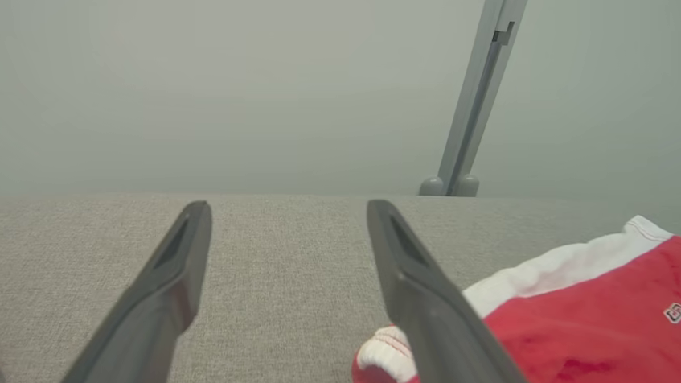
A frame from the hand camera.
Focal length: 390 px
spatial distance the surface at [140, 108] to the surface at [239, 137]	0.153 m.
estimated depth of the surface at [239, 137]	0.615 m.
the surface at [321, 374] camera distance	0.202 m.
the surface at [527, 212] vs the surface at [140, 108] nearer camera	The surface at [527, 212].
nearer the camera, the surface at [568, 82] or the surface at [6, 266]	The surface at [6, 266].
distance from camera to the surface at [677, 150]	0.790 m.
the surface at [568, 82] distance from the surface at [677, 150]	0.300 m.
the surface at [6, 266]–the surface at [321, 374] distance	0.224 m.
